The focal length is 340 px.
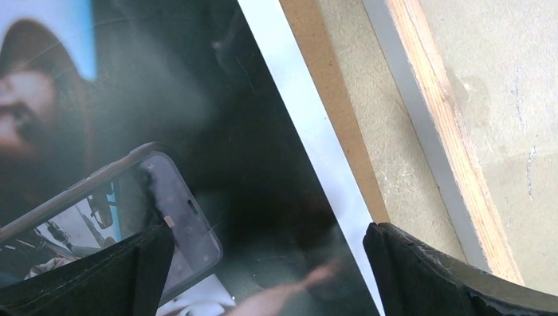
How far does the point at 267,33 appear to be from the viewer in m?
0.16

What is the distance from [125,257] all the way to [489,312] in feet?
0.32

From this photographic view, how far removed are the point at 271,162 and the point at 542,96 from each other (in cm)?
15.4

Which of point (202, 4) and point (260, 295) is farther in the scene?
point (260, 295)

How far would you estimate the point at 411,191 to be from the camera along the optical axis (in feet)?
0.59

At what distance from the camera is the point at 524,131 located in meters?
0.18

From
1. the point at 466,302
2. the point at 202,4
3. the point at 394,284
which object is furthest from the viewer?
the point at 202,4

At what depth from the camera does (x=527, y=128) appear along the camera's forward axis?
0.18 meters

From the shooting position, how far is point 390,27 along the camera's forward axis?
0.17 m

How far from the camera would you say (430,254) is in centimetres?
10.1

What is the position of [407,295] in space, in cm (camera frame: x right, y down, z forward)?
(4.2, 4.5, 10.9)

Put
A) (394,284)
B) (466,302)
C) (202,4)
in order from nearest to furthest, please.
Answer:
(466,302), (394,284), (202,4)

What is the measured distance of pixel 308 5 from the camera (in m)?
0.16

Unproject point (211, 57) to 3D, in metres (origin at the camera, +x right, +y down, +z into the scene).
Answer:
(-0.030, -0.045, 0.158)

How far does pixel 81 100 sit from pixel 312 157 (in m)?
0.11

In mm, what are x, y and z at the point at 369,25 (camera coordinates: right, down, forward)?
(44, -64, 168)

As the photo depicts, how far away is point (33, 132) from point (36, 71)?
0.03 meters

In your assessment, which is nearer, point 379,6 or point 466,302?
point 466,302

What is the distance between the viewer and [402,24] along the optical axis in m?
0.17

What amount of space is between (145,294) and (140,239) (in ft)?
0.06

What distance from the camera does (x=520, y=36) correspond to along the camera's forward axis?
0.18 m

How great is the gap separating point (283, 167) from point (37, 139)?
110 millimetres

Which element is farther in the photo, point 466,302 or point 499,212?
point 499,212
